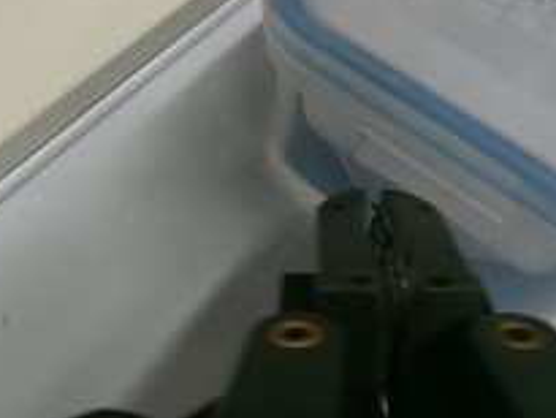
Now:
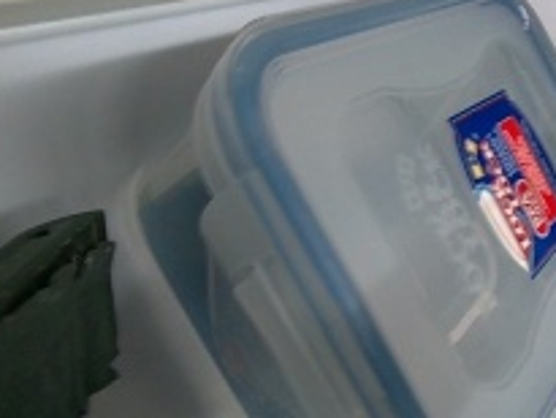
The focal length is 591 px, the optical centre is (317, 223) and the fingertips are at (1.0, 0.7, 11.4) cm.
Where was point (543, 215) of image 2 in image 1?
out of view
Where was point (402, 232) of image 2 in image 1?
[484, 42]
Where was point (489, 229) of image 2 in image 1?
out of view
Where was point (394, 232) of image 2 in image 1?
[475, 45]
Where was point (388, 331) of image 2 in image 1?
[500, 125]
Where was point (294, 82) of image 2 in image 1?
out of view
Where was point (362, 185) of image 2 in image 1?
[426, 23]
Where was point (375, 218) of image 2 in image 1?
[451, 42]
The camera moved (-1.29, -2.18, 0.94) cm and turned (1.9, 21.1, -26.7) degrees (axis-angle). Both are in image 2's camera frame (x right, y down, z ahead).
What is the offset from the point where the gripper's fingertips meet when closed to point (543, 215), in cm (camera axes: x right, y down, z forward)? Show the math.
Same point in image 1: out of view, so can't triangulate
Depth ≈ 13.1 cm
Right of the camera = (x − centre x) × depth ÷ focal length = (543 − 317) × 13.1 ÷ 591 = 5.0 cm
Down from the camera = (y − centre y) × depth ÷ focal length = (215 − 223) × 13.1 ÷ 591 = -0.2 cm
From the fingertips = (right, down, depth) − fingertips = (5.0, -0.2, 13.1) − (1.0, 0.7, 11.4) = (4.0, -0.9, 1.7) cm
Would closing now pinch that exact spot? no
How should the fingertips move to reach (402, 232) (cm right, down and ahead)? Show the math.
Same point in image 1: (484, 42)
Lens distortion: small
Corrected for the turn = (484, 42) rotated by (-1.9, -21.1, 26.7) degrees = (324, 112)
Disparity in y = 112 − 232 = -120 px
Pixels from centre = 112 − 223 = -111 px
Depth = (focal length × move down − pixels from centre × move ahead) ÷ disparity = (591 × (-2.18) − (-111) × 0.94) ÷ (-120) = (-1288.38 − (-104.34)) ÷ (-120) = -1184.04 ÷ (-120) = 9.9 cm
Right of the camera = (x − centre x) × depth ÷ focal length = (402 − 317) × 9.9 ÷ 591 = 1.4 cm
Down from the camera = (y − centre y) × depth ÷ focal length = (232 − 223) × 9.9 ÷ 591 = 0.2 cm
From the fingertips = (right, down, depth) − fingertips = (1.4, 0.2, 9.9) − (1.0, 0.7, 11.4) = (0.4, -0.5, -1.5) cm
Would closing now pinch that exact spot? yes
